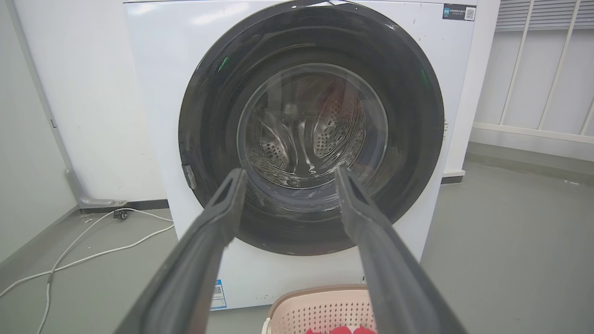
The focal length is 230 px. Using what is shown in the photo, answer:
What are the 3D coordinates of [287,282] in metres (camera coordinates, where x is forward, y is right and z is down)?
(0.590, -0.022, 0.316)

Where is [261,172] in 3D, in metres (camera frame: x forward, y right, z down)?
(0.502, -0.076, 0.026)

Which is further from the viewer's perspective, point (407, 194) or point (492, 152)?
point (492, 152)

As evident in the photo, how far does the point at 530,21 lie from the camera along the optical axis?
1.120 m

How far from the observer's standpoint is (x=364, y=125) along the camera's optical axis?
0.496m

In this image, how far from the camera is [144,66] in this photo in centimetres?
37.4

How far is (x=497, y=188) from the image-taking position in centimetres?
119.1

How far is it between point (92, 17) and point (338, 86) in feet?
3.240

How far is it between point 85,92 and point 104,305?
0.805 meters

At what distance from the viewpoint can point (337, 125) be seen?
19.64 inches

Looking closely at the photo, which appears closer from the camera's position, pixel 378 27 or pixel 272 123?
pixel 378 27

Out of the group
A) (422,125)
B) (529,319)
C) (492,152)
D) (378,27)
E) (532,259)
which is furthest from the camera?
(492,152)

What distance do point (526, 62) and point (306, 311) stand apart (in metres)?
1.758

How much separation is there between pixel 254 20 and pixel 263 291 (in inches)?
24.08

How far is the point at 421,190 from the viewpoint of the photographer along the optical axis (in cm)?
47.5

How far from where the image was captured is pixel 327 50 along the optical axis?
37.9 centimetres

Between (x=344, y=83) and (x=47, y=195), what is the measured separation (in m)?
1.238

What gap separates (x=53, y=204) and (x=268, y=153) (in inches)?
42.09

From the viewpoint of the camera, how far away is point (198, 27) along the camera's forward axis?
1.187 feet

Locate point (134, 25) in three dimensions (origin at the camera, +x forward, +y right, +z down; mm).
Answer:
(350, -257, -217)

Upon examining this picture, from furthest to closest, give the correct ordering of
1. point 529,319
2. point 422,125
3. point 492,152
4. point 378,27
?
point 492,152, point 529,319, point 422,125, point 378,27

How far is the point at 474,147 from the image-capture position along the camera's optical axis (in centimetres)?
162.7

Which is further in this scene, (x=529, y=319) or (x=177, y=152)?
(x=529, y=319)
